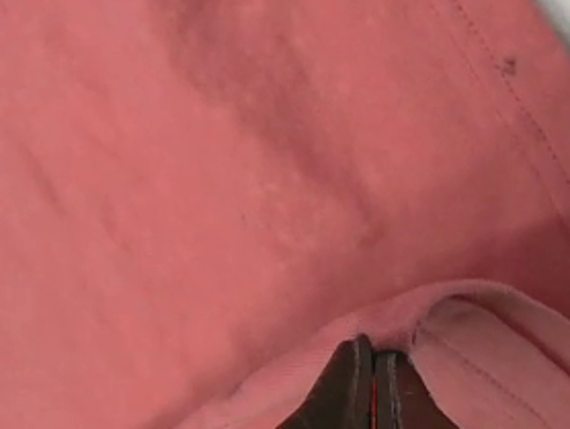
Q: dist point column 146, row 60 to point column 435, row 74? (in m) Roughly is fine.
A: 0.09 m
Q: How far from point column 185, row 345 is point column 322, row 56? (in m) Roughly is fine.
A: 0.11 m
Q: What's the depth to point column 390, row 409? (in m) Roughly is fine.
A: 0.11 m
